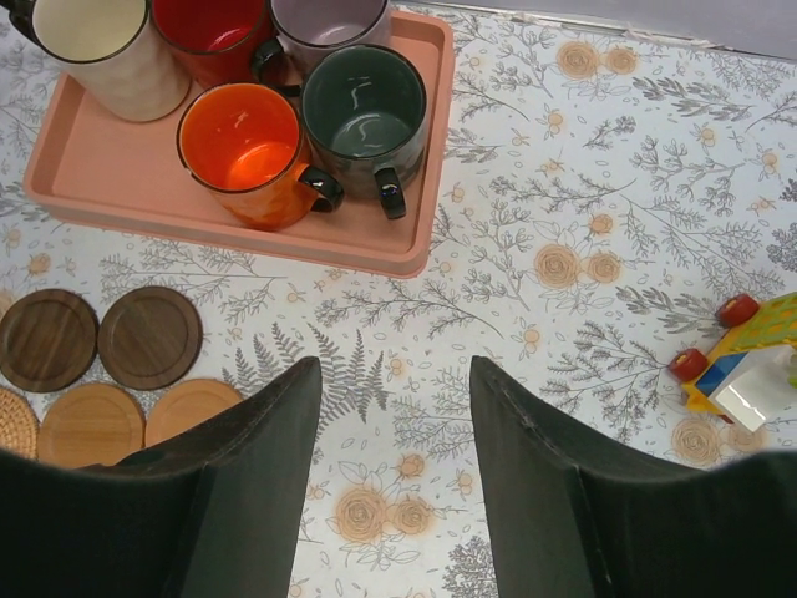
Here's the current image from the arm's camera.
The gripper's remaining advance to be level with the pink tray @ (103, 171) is 0.286m.
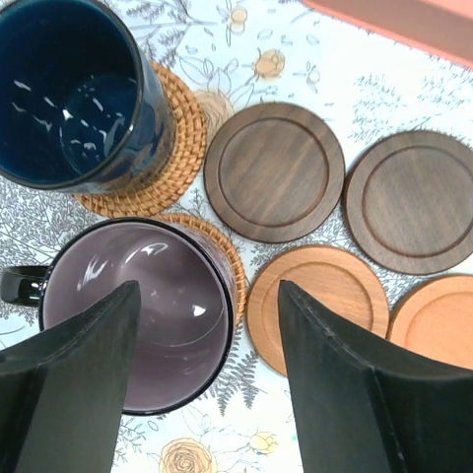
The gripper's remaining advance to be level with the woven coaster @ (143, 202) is 0.104m.
